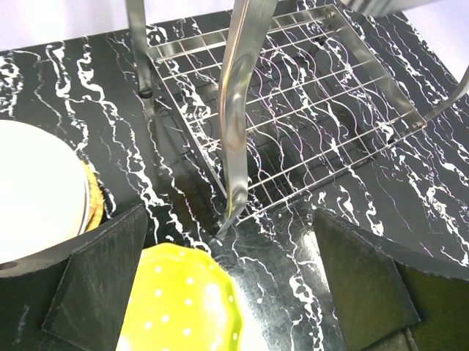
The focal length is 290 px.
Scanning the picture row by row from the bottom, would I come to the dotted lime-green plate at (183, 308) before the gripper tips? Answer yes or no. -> Yes.
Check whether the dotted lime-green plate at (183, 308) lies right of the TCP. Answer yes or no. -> No.
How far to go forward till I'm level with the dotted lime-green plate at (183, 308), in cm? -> 2.4 centimeters.
